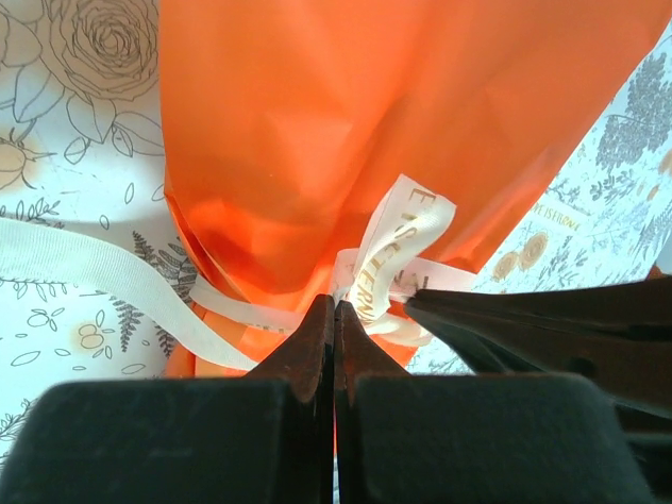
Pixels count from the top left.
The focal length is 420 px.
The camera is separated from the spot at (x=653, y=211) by 20.8 inches.
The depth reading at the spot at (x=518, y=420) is 1.2 inches.
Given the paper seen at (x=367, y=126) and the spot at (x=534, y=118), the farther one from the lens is the spot at (x=534, y=118).
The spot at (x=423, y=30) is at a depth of 7.2 inches.
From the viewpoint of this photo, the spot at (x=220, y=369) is 8.3 inches away.
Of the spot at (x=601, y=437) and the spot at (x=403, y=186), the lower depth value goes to the spot at (x=601, y=437).
